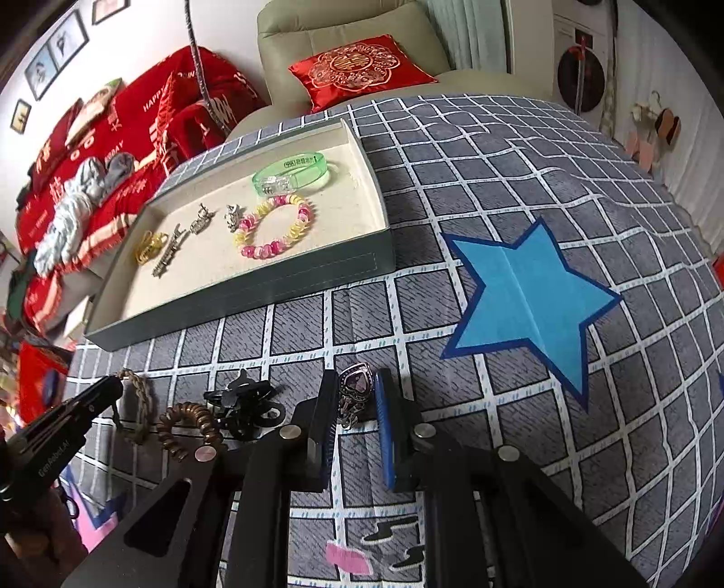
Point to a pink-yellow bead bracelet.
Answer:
(271,225)

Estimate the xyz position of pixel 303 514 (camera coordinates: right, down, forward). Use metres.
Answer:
(-0.025, 0.100, 0.106)

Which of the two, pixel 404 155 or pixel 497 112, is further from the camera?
pixel 497 112

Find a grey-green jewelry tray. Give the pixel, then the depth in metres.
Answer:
(254, 290), 0.162 metres

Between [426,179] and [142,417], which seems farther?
[426,179]

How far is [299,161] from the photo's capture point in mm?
263

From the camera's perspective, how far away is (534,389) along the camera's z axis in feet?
0.38

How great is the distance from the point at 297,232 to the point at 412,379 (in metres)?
0.13

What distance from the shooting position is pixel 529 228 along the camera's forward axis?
166 millimetres

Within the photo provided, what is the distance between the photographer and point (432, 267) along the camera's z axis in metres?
0.17

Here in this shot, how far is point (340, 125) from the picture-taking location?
261mm

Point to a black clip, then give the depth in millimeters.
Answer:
(244, 402), 134 millimeters

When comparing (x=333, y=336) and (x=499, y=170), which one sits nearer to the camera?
(x=333, y=336)

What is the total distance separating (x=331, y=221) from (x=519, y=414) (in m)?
0.18

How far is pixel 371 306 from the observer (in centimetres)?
16.1

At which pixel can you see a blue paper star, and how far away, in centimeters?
[529,294], 14.2 centimeters

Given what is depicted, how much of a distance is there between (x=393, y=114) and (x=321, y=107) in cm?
52.9

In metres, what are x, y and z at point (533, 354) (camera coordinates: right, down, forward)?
(0.094, 0.024, 0.124)

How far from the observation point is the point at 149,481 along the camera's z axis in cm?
12.4

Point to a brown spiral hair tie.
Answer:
(192, 423)

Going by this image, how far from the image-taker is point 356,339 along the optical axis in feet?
0.50

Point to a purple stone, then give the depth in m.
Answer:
(355, 391), 0.134 m

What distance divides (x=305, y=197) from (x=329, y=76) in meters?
0.78
